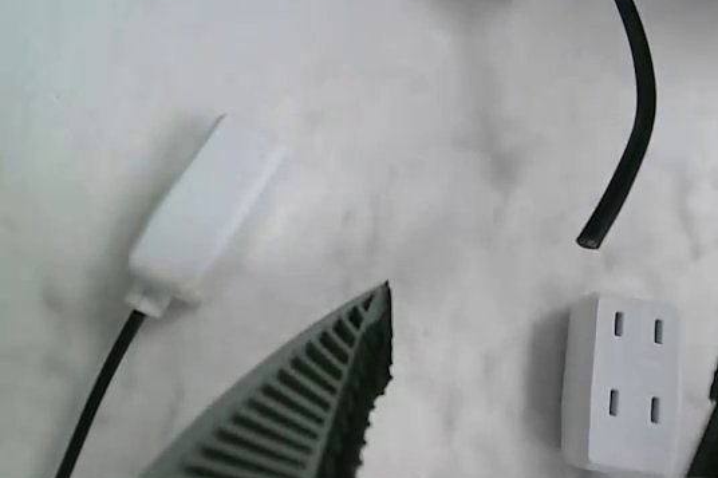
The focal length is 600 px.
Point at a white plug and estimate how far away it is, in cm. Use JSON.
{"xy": [620, 383], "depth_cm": 16.8}
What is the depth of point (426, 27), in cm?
22.5
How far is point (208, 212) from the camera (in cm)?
15.8
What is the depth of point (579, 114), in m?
0.221
